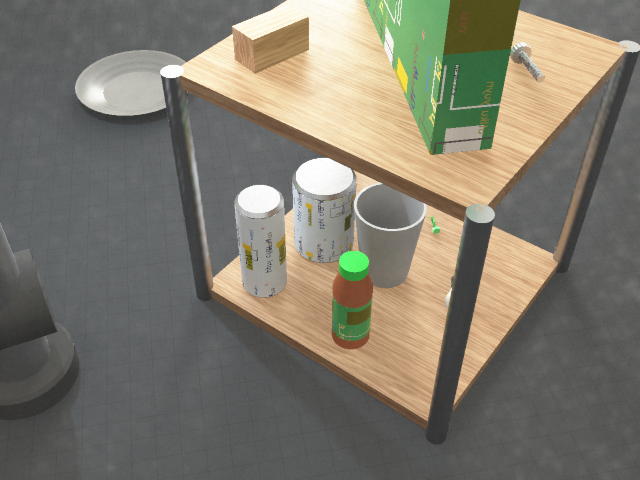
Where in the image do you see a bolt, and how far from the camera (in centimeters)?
(524, 57), 71.3 centimeters

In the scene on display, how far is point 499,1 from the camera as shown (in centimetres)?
54.3

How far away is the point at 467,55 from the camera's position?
57.0 centimetres

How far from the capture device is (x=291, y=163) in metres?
1.11

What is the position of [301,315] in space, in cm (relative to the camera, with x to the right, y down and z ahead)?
(-2.1, 8.6, 89.2)

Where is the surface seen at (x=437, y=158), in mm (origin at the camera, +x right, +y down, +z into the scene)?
(95, -66, 629)

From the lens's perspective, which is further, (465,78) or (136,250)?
(136,250)

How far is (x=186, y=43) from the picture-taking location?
134.3 cm

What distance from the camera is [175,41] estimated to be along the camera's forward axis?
1.35 m

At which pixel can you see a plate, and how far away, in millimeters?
[125, 82], 1250 millimeters

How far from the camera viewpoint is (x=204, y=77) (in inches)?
28.00

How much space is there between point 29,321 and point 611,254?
690 millimetres

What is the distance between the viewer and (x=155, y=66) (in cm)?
127.5

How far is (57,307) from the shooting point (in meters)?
0.92

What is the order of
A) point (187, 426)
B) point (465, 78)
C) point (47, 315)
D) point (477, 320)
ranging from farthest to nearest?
point (477, 320) → point (187, 426) → point (47, 315) → point (465, 78)

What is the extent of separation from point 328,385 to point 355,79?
33.2cm

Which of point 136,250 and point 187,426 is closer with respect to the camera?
point 187,426

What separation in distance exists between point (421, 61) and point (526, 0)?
3.070 ft

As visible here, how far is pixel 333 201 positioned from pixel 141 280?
26.1 centimetres
